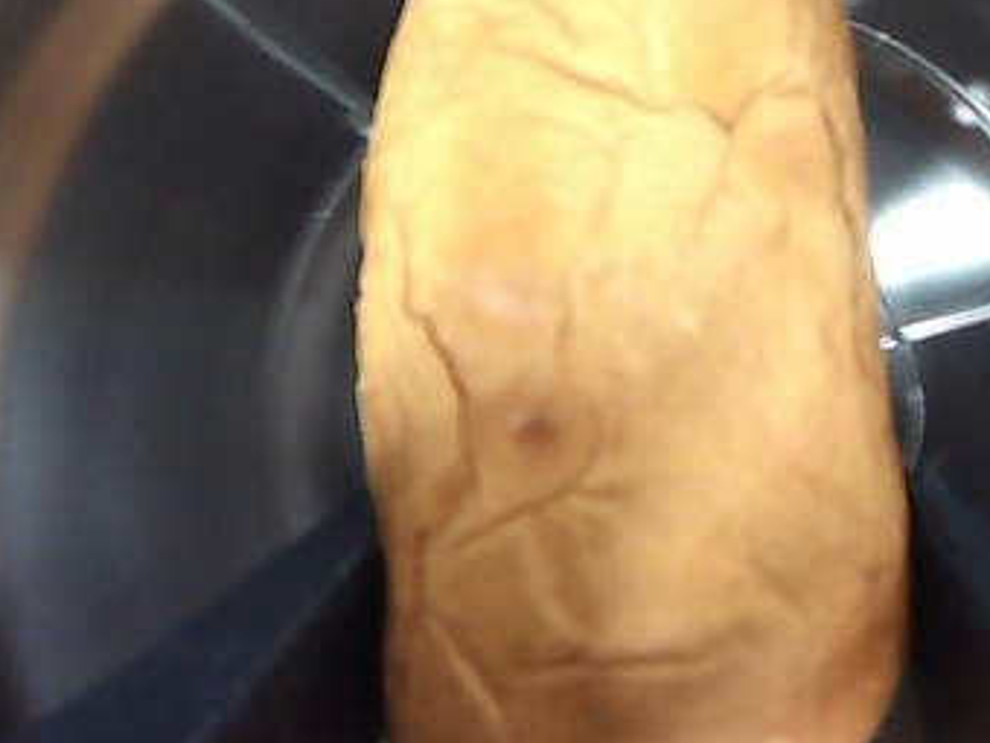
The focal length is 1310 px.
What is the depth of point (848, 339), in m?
0.107
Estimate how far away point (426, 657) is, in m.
0.098
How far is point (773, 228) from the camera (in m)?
0.106
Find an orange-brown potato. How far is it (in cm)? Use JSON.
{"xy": [627, 354], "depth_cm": 10.1}
